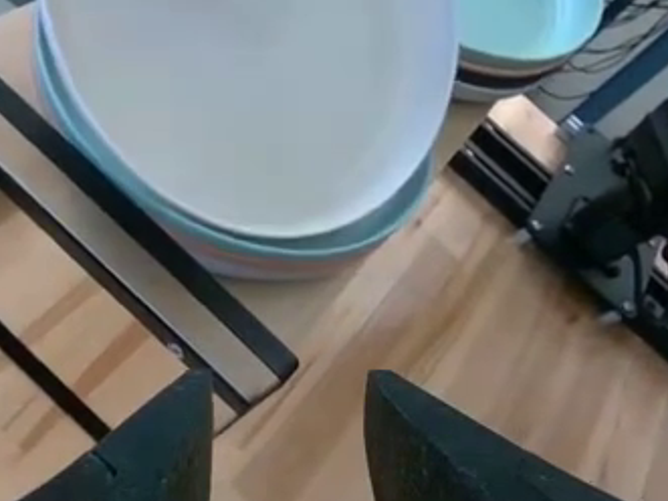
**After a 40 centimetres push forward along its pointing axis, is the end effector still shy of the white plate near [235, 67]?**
no

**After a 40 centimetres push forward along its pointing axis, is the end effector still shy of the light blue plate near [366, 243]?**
no

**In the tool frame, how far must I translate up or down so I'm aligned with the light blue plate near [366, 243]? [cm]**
down 2.2 centimetres

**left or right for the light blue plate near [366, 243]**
right

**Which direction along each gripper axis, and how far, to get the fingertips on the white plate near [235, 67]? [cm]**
left 1.2 centimetres, then up 4.8 centimetres, then forward 20.6 centimetres

